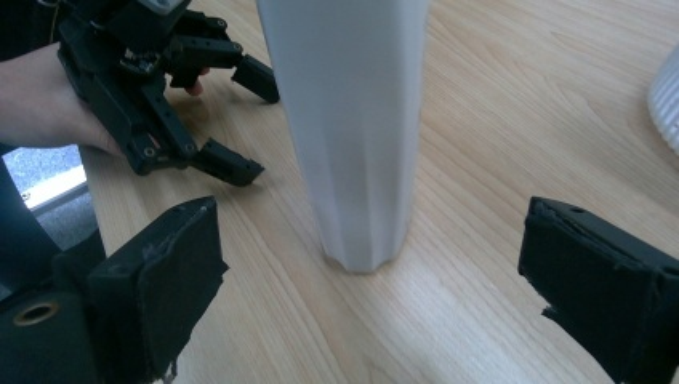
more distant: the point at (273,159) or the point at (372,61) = The point at (273,159)
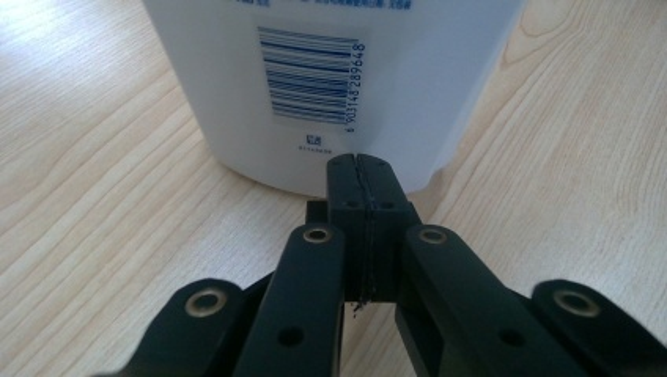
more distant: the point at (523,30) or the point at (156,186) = The point at (523,30)
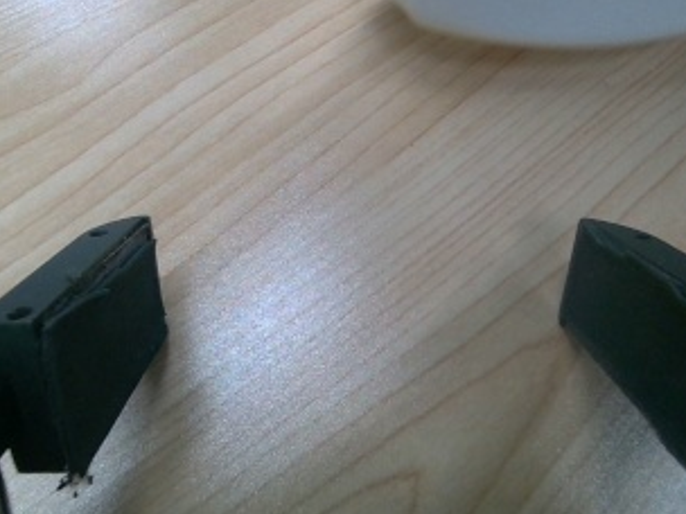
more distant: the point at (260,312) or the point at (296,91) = The point at (296,91)
